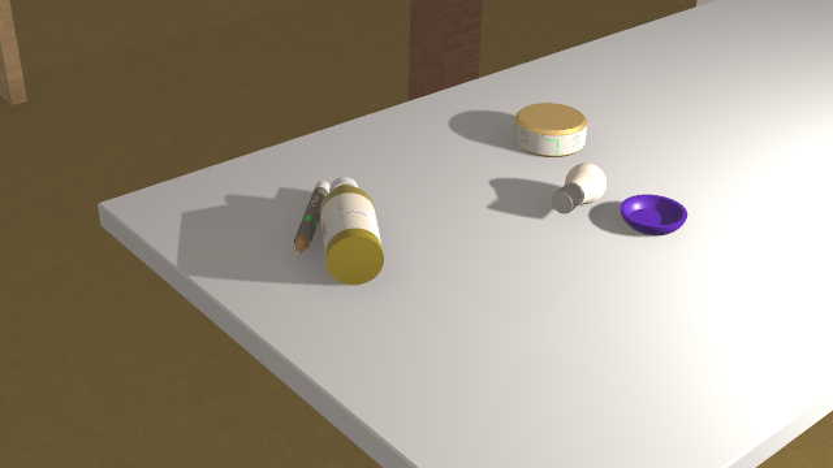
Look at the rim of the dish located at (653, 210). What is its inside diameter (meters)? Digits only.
0.061
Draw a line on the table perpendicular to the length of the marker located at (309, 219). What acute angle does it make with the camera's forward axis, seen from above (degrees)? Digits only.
84
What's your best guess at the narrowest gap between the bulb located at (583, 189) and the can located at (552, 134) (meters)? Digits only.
0.080
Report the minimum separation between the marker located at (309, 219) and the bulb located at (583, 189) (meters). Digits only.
0.238
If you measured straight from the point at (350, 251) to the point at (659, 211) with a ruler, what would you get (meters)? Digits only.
0.353
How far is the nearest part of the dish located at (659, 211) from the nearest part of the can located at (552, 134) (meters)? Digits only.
0.131
